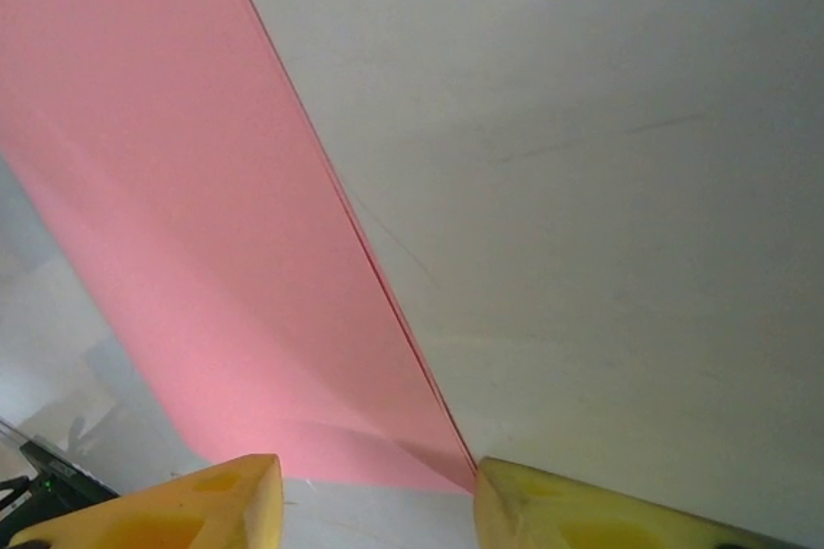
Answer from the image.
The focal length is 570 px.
Query: How far must you still advance to be level with the pink sheet @ column 113, row 61? Give it in cm. Roughly is fine.
Result: That'd be 3 centimetres.
Query: need to line the fingers up with the pink sheet @ column 113, row 61, which way, left or right?
Result: Should be left.
Query: In the picture from the camera on the wrist, what's the up/down difference between the pink sheet @ column 113, row 61 and the gripper's direction line? Give it in cm. Roughly is fine.
Result: 6 centimetres up.
